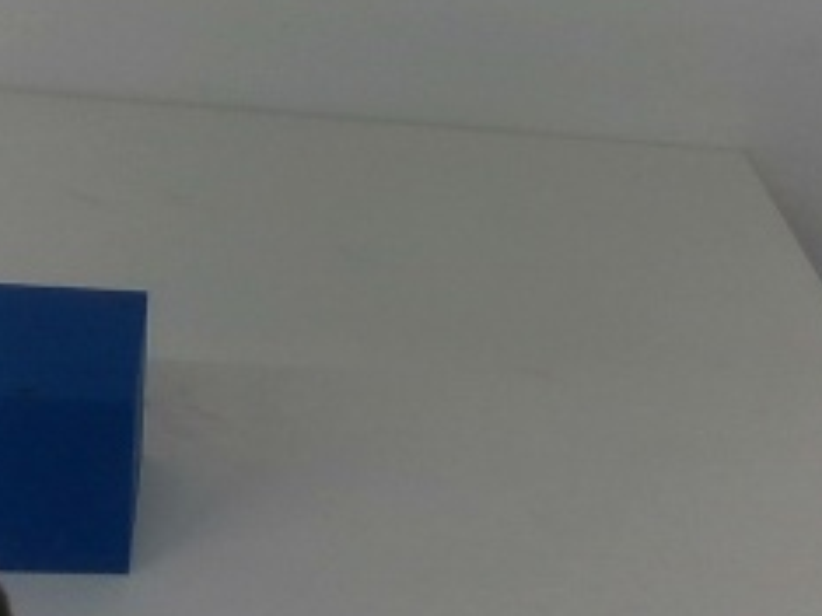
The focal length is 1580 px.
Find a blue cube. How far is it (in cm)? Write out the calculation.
Location: (22, 386)
Endpoints: (14, 570), (28, 287)
Size in pixels = √((28 − 14)² + (570 − 287)²) = 283 px
Physical size ≈ 7.1 cm
Distance from the camera = focal length × physical size / size in pixels = 1580 × 7.1 / 283 = 39.6 cm
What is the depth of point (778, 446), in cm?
47.4
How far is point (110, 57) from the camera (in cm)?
64.1
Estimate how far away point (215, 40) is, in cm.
63.8
